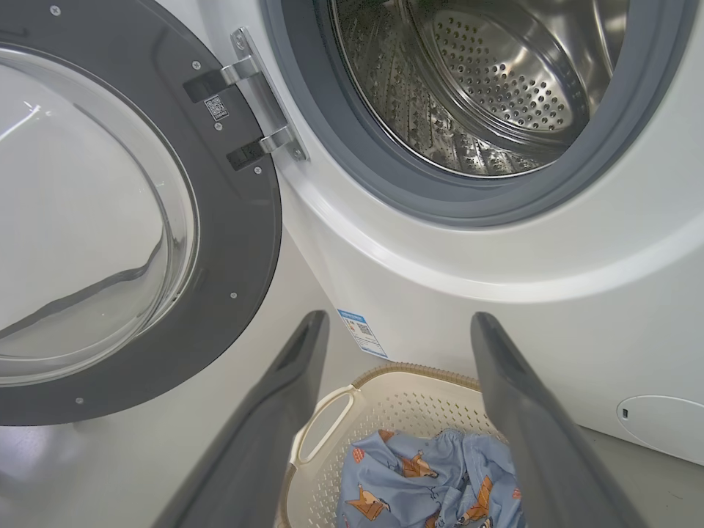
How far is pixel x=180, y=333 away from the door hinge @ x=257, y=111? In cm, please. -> 27.0 centimetres.
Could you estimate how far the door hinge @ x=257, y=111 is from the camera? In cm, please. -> 42.7 centimetres.
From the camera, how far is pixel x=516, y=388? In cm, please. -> 7.2 centimetres.
